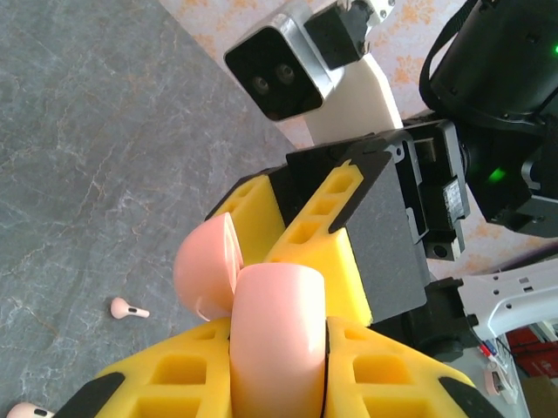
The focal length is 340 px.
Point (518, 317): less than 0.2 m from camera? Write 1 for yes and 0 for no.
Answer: 0
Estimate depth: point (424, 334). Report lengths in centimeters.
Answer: Somewhere near 40 cm.
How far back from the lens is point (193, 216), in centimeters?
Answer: Roughly 39 cm.
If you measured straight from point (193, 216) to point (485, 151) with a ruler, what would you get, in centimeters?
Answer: Close to 29 cm.
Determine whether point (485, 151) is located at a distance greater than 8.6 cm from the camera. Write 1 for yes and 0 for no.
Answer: 1
